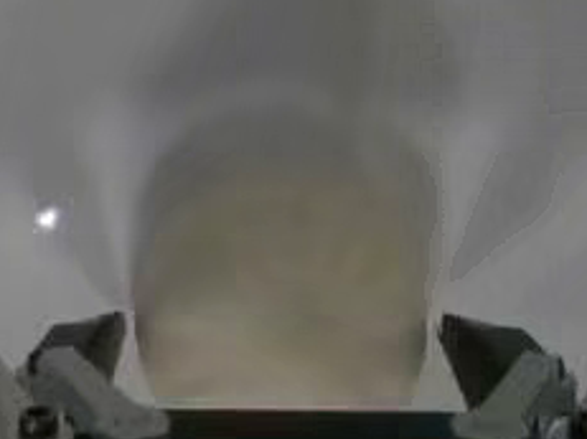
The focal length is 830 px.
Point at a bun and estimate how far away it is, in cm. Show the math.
Location: (288, 237)
Edges: (135, 256), (438, 256)
Span in the image = 438 - 135 = 303 px
Physical span ≈ 8.8 cm
Distance from the camera = focal length · physical span / span in the image = 830 · 8.8 / 303 = 24.1 cm
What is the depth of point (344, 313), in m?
0.259
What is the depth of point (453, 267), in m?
0.245
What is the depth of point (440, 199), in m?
0.241
